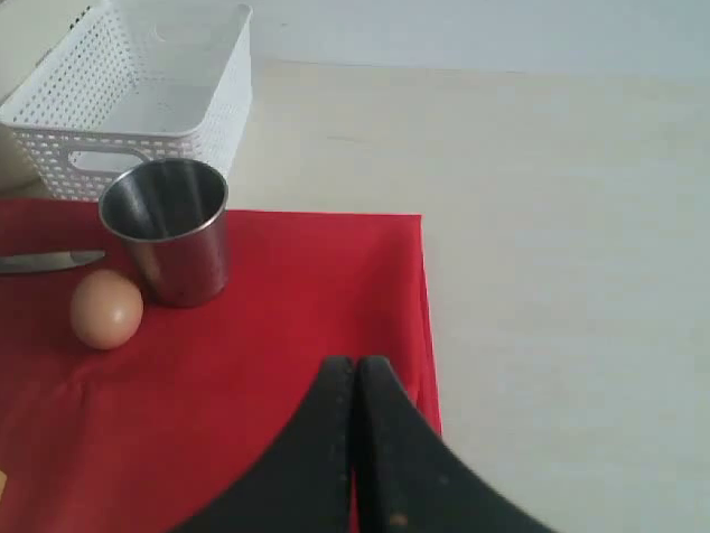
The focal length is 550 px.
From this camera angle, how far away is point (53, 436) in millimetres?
321

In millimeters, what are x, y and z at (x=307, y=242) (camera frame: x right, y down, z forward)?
(-36, -18, 415)

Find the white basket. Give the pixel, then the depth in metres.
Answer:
(136, 87), 0.562 metres

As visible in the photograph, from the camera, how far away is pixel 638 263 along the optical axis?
1.395 ft

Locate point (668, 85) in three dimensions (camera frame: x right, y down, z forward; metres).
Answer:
(0.337, -0.195, 0.596)

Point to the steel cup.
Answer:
[169, 231]

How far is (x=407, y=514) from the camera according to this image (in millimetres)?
65

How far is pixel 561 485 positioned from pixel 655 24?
472 millimetres

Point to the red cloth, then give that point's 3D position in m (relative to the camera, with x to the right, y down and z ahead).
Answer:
(277,321), at (-0.053, 0.037, 0.375)

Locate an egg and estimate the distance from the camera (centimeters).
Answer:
(105,311), 33.9 centimeters

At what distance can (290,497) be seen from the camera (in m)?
0.07

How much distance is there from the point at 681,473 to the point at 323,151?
0.36 meters

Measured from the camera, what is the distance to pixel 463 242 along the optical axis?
436mm

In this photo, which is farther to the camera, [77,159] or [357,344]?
[77,159]

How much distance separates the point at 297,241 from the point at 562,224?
0.709 ft

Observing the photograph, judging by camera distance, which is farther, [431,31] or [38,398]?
[431,31]

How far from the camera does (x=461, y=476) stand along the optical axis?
0.07m

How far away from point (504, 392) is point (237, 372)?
0.17 m

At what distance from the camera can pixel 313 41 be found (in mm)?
600

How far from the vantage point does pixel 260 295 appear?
15.34 inches
